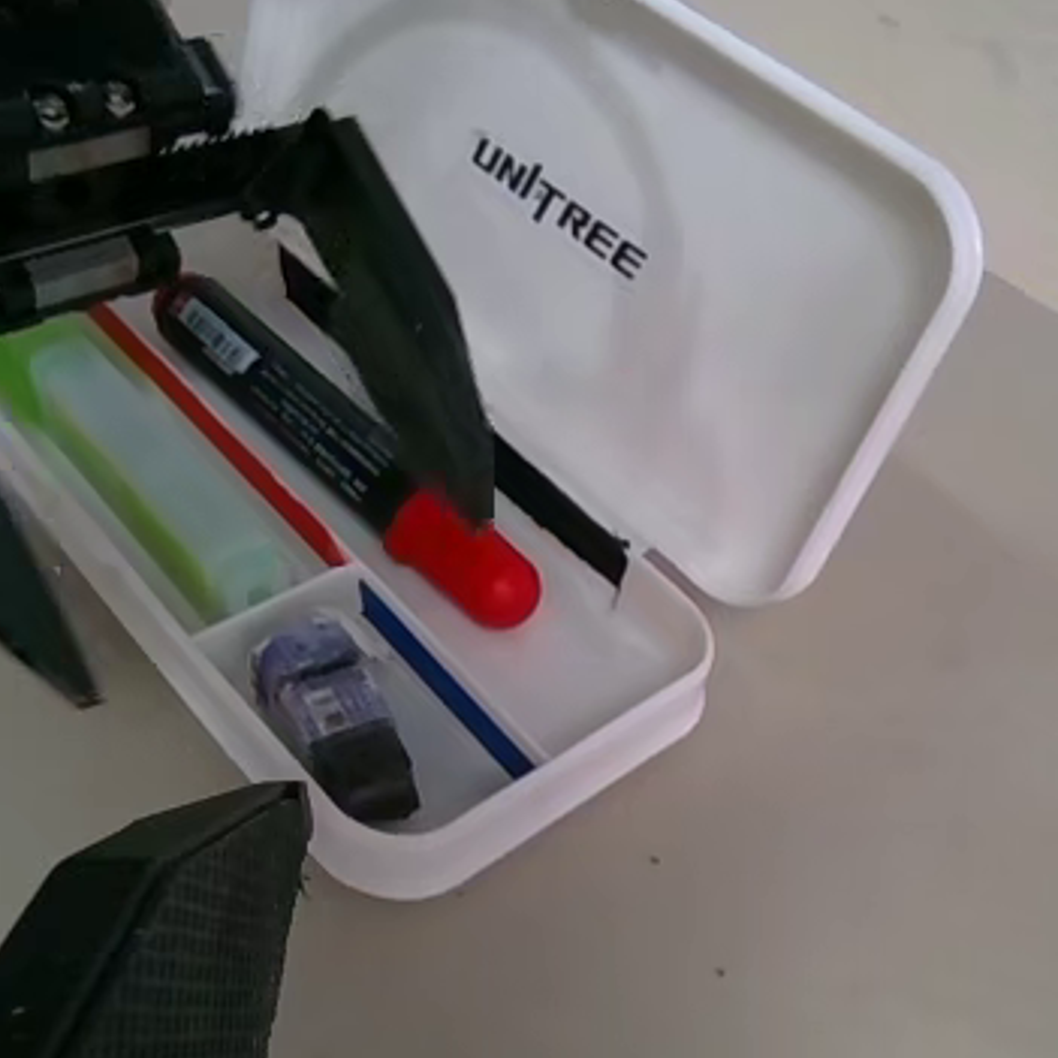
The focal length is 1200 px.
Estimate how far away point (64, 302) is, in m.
0.20
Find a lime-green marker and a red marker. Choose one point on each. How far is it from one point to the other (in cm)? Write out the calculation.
Lime-green marker: pixel (52, 378), depth ≈ 24.4 cm
Red marker: pixel (348, 447), depth ≈ 25.2 cm
Difference across the image ≈ 6.1 cm
Depth difference = 25.2 - 24.4 = 0.8 cm
Straight-line distance = sqrt(difference across the image^2 + depth difference^2) = sqrt(6.1^2 + 0.8^2) = 6.2 cm
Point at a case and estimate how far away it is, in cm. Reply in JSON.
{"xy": [715, 281], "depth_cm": 22.5}
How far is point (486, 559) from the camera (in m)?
0.24
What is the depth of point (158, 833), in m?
0.08
